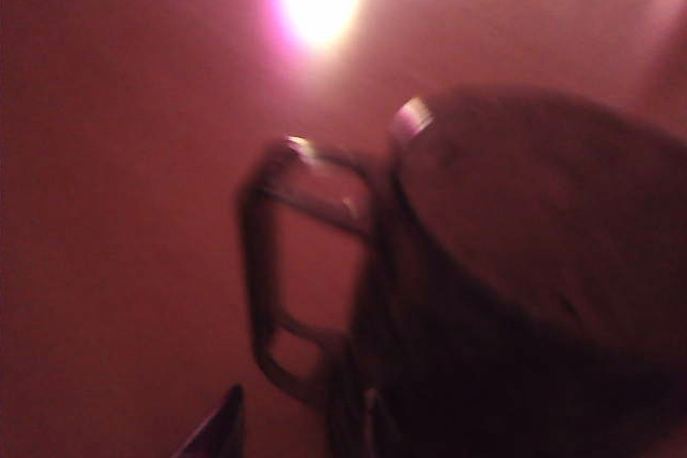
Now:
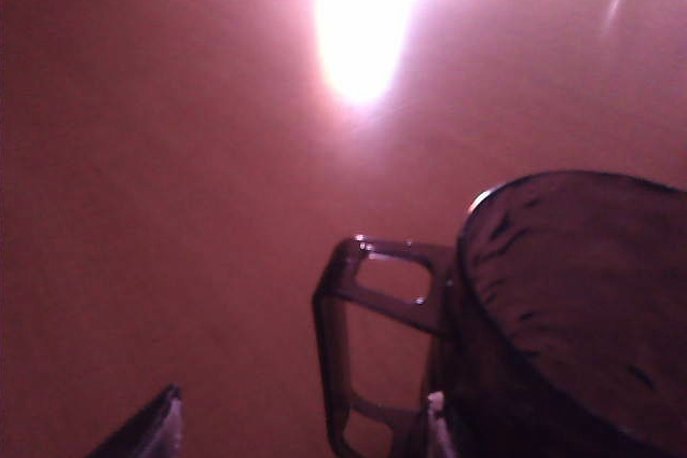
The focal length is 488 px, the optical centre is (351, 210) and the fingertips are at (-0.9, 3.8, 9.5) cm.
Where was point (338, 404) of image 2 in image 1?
[264, 319]
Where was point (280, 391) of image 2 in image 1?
[217, 313]
